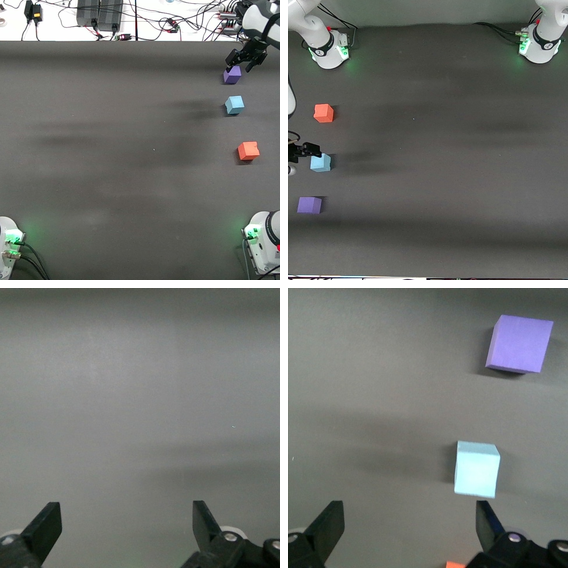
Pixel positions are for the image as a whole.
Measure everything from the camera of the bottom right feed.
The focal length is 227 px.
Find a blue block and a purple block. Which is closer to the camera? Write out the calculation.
Blue block: at (477, 469), depth ≈ 31.7 cm
Purple block: at (519, 343), depth ≈ 27.9 cm
Compare the depths: 27.9 < 31.7
Closer to the camera: purple block
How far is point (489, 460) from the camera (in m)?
0.311
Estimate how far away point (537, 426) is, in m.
0.348
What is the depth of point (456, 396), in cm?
36.0
